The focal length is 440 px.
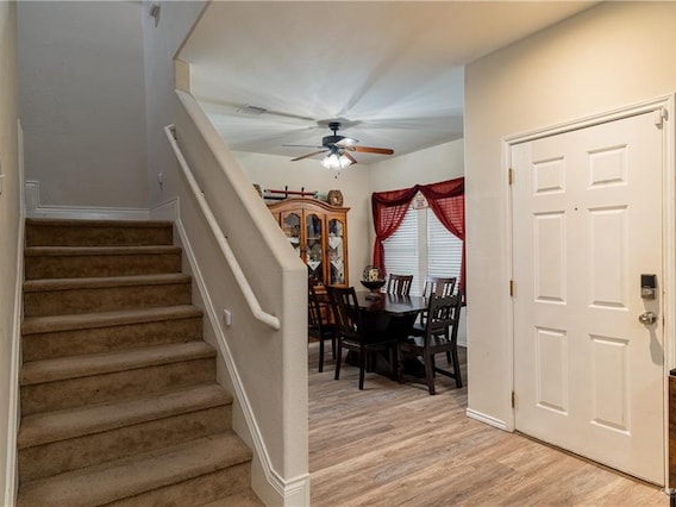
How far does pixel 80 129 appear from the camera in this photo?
3887 mm

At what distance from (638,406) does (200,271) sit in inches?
102

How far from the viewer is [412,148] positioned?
600cm

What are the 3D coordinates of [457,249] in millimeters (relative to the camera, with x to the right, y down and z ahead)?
(1571, -55, 5681)

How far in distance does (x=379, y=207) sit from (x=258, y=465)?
17.3 ft

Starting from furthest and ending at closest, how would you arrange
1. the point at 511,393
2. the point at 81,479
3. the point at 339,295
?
1. the point at 339,295
2. the point at 511,393
3. the point at 81,479

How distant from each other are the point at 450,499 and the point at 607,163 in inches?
79.1

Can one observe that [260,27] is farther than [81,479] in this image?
Yes

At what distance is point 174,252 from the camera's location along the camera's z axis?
2994 millimetres

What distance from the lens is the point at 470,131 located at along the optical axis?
10.3 ft

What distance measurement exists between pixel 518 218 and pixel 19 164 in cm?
318

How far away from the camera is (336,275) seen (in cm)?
651

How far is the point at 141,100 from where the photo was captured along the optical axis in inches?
160

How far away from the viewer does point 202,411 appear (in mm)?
2146

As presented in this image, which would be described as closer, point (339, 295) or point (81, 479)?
point (81, 479)

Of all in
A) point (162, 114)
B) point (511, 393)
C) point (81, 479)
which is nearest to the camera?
point (81, 479)

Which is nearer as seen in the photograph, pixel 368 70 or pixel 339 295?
pixel 368 70

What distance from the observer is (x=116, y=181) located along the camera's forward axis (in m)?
4.02

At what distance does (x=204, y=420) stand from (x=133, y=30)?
3.62 metres

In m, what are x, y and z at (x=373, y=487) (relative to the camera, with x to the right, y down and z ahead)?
(0.19, 1.26, 2.34)

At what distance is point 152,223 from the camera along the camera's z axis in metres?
3.17

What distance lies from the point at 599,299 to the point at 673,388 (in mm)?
663

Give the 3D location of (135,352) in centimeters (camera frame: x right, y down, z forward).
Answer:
(-107, 52, 232)
